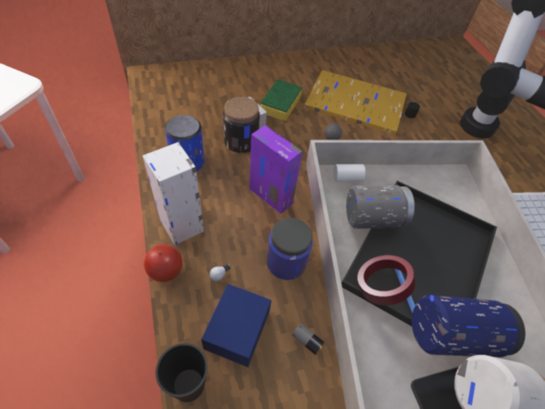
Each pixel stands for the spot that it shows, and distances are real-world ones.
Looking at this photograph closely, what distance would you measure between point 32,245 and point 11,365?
418 mm

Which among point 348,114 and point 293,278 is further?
point 348,114

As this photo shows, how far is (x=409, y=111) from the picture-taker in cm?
102.9

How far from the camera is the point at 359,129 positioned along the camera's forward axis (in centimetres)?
99.9

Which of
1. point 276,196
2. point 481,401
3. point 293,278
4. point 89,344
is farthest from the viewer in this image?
point 89,344

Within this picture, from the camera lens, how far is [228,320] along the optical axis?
626 mm

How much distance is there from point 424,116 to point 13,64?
2.06 meters

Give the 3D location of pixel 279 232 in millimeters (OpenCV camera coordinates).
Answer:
(12, 47, 672)

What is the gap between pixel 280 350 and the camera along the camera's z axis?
0.65 m

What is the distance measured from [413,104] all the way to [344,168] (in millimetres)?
330

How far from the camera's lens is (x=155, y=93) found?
1.03 meters

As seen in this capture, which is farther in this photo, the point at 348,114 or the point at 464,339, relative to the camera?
the point at 348,114

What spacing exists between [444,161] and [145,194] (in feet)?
2.27

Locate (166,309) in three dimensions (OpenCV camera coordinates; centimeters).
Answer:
(-18.5, 18.3, 68.3)

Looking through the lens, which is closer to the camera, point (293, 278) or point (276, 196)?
point (293, 278)

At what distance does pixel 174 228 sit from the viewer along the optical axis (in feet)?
2.36

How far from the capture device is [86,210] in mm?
1515

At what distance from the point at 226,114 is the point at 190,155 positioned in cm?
12.0

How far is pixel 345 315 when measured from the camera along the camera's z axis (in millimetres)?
620

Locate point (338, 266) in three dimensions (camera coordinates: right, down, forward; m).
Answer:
(0.128, 0.120, 0.754)

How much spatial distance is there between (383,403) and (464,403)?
0.13m

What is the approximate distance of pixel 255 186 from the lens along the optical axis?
0.83 metres

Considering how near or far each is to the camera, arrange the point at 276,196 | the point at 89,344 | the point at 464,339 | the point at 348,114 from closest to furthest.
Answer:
the point at 464,339
the point at 276,196
the point at 348,114
the point at 89,344
